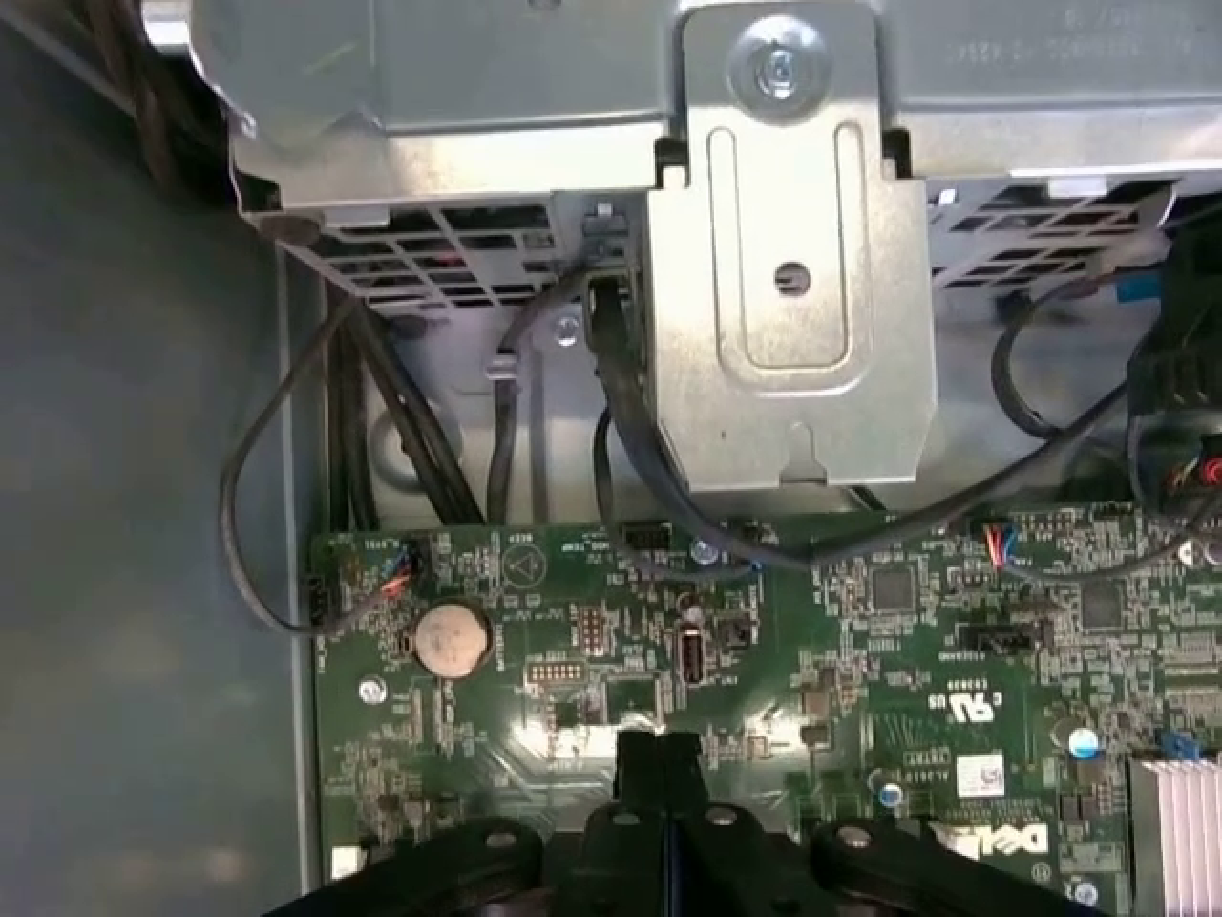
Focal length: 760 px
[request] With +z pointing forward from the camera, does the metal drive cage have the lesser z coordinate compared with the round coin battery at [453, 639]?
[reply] yes
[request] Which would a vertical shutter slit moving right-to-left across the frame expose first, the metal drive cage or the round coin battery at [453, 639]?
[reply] the metal drive cage
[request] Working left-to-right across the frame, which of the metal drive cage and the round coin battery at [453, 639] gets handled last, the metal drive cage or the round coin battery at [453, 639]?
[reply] the metal drive cage
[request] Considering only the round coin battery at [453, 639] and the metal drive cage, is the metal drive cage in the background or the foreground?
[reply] the foreground
